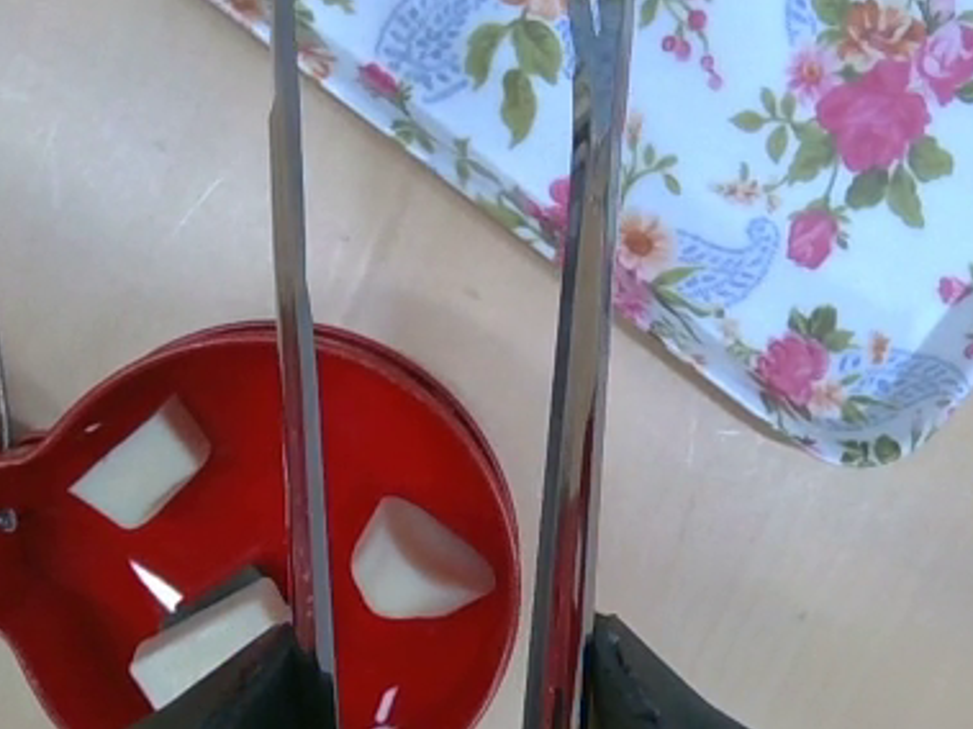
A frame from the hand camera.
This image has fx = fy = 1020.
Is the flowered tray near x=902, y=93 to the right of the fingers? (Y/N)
Y
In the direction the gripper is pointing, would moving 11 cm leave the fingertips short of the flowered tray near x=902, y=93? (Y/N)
Y
